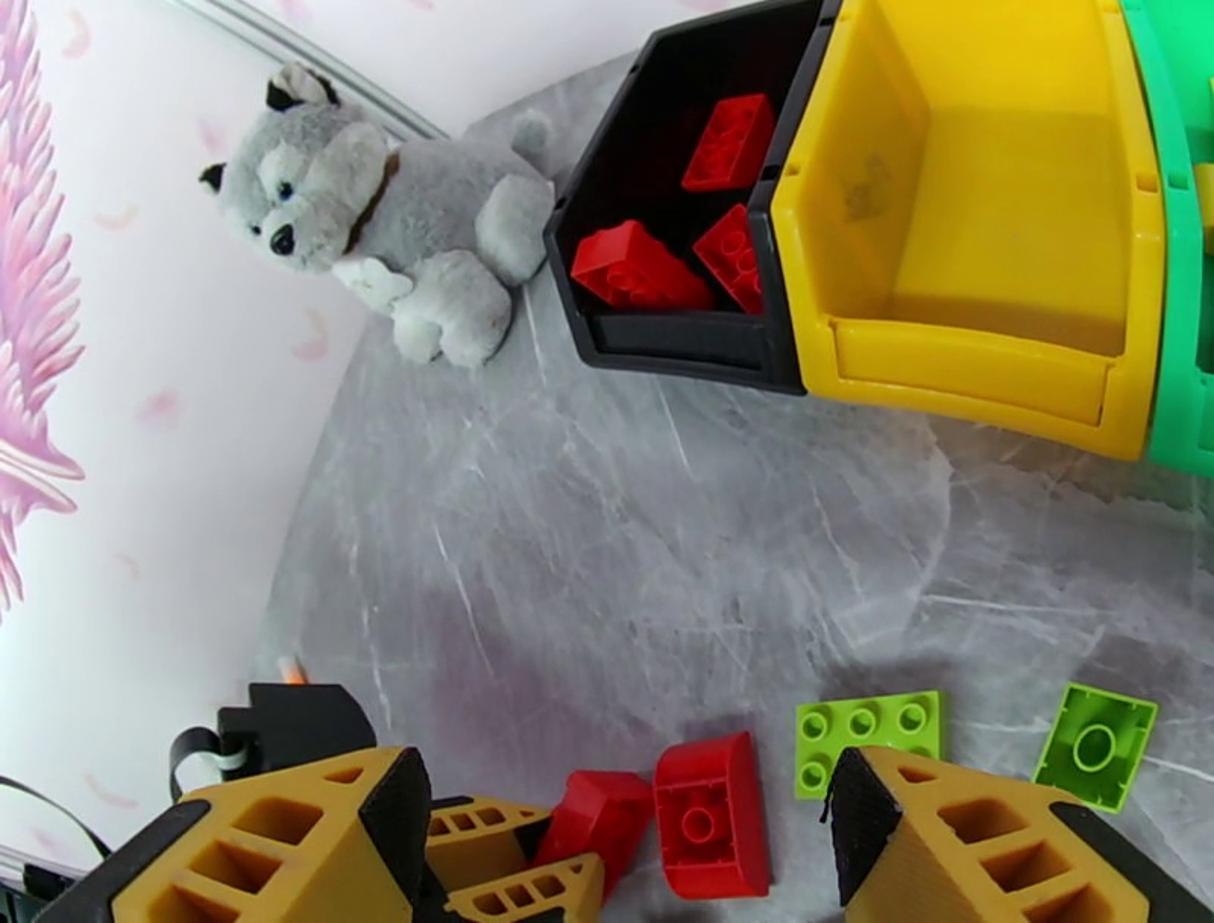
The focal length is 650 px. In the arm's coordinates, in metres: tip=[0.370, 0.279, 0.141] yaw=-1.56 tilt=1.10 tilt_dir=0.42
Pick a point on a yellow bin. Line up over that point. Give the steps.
Yellow bin: pixel (970, 381)
Spot straight below the gripper: (880, 757)
Error right in the image ~ 0.057 m
Error up in the image ~ 0.099 m
Image right, in the arm's axes = (cos(yaw), sin(yaw)) = (cos(-1.56), sin(-1.56)) = (0.011, -1.000)
Image up, in the arm's axes = (-sin(yaw), cos(yaw)) = (1.000, 0.011)
Move = error right * image right + error up * image up = 0.057 * (0.011, -1.000) + 0.099 * (1.000, 0.011) = (0.100, -0.056) m
New position = tip + move = (0.370, 0.279) + (0.100, -0.056) = (0.470, 0.223) m
Length of the move = sqrt(0.100**2 + (-0.056)**2) = 0.115 m
Lined up already (within 0.02 m)? 0.115 >= 0.02, so no
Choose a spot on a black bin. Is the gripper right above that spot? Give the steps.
Black bin: pixel (683, 340)
Spot straight below the gripper: (880, 757)
Error right in the image ~ -0.043 m
Error up in the image ~ 0.160 m
Image right, in the arm's axes = (cos(yaw), sin(yaw)) = (cos(-1.56), sin(-1.56)) = (0.011, -1.000)
Image up, in the arm's axes = (-sin(yaw), cos(yaw)) = (1.000, 0.011)
Move = error right * image right + error up * image up = -0.043 * (0.011, -1.000) + 0.160 * (1.000, 0.011) = (0.160, 0.045) m
New position = tip + move = (0.370, 0.279) + (0.160, 0.045) = (0.530, 0.324) m
Length of the move = sqrt(0.160**2 + 0.045**2) = 0.166 m
Lined up (within 0.02 m)? 0.166 >= 0.02, so no
